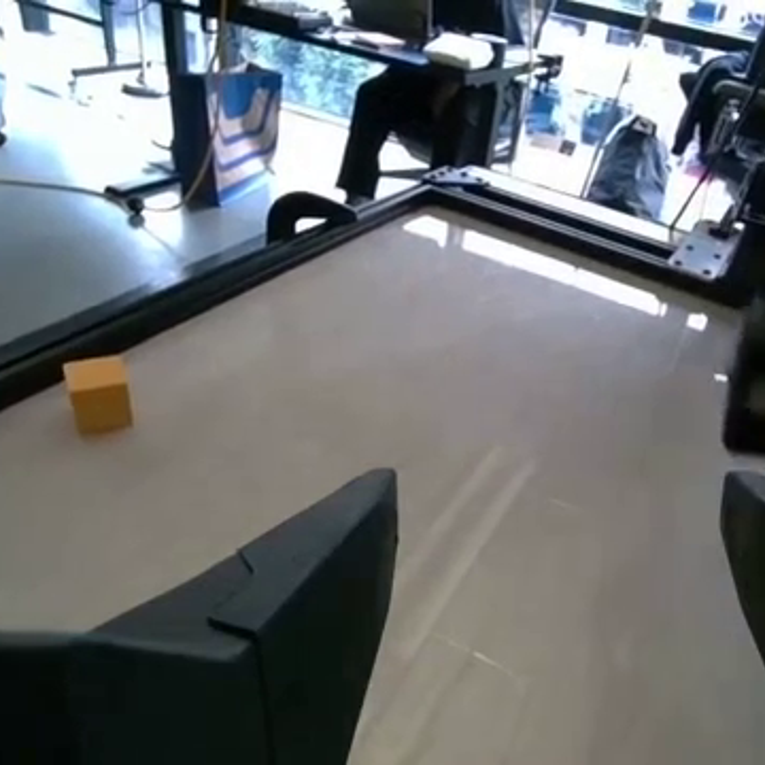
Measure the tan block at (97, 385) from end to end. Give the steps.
Physical size: about 4.2 cm
Opposite edges: (93, 360), (105, 431)
Size in pixels = sqrt((105 - 93)^2 + (431 - 360)^2) = 72 px
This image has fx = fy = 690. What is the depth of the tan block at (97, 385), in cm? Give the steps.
Distance from the camera = focal length * physical size / size in pixels = 690 * 4.2 / 72 = 40.2 cm
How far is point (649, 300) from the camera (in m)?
0.674
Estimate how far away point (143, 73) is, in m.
3.799
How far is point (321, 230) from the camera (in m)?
0.661
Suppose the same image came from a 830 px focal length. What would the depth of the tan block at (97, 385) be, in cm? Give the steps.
Distance from the camera = focal length * physical size / size in pixels = 830 * 4.2 / 72 = 48.4 cm
